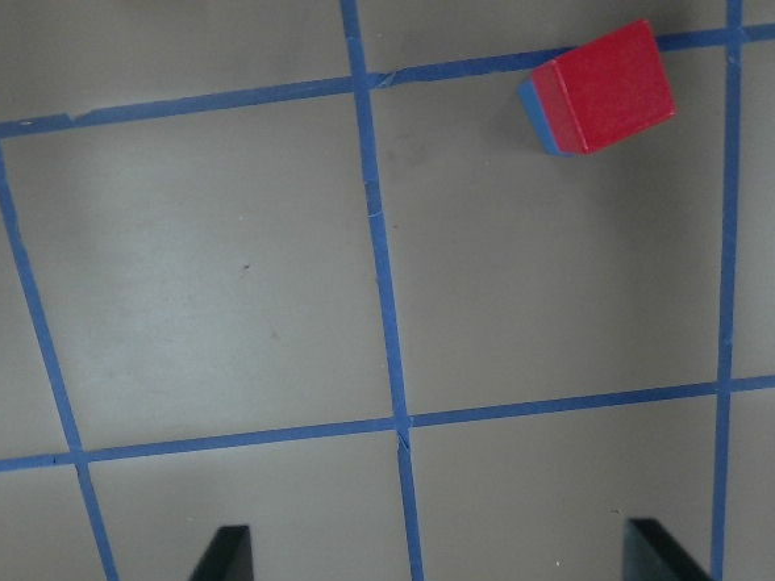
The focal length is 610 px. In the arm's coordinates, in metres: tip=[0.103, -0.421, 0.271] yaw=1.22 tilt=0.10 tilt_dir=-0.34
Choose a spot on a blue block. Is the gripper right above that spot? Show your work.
Blue block: pixel (526, 91)
Going straight down, the gripper lands at: (407, 318)
Gap right in the picture: about 0.073 m
Gap up in the picture: about 0.146 m
Picture right, in the arm's axes = (cos(yaw), sin(yaw)) = (cos(1.22), sin(1.22)) = (0.344, 0.939)
Picture up, in the arm's axes = (-sin(yaw), cos(yaw)) = (-0.939, 0.344)
Move = gap right * picture right + gap up * picture up = 0.073 * (0.344, 0.939) + 0.146 * (-0.939, 0.344) = (-0.112, 0.119) m
Goal = tip + move = (0.103, -0.421) + (-0.112, 0.119) = (-0.009, -0.302) m
Distance to move = sqrt((-0.112)^2 + 0.119^2) = 0.163 m
Lined up (within 0.02 m)? 0.163 >= 0.02, so no
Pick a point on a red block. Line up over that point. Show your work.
Red block: pixel (603, 92)
Going straight down, the gripper lands at: (407, 318)
Gap right in the picture: about 0.100 m
Gap up in the picture: about 0.135 m
Picture right, in the arm's axes = (cos(yaw), sin(yaw)) = (cos(1.22), sin(1.22)) = (0.344, 0.939)
Picture up, in the arm's axes = (-sin(yaw), cos(yaw)) = (-0.939, 0.344)
Move = gap right * picture right + gap up * picture up = 0.100 * (0.344, 0.939) + 0.135 * (-0.939, 0.344) = (-0.092, 0.140) m
Goal = tip + move = (0.103, -0.421) + (-0.092, 0.140) = (0.011, -0.281) m
Distance to move = sqrt((-0.092)^2 + 0.140^2) = 0.168 m
Lined up to begin with (within 0.02 m)? 0.168 >= 0.02, so no
